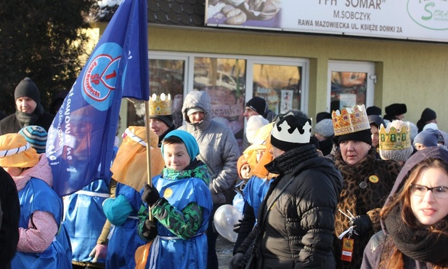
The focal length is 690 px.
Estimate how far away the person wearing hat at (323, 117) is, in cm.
996.1
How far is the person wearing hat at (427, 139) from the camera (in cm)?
684.4
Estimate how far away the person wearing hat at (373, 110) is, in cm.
1033.6
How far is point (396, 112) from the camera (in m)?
10.898
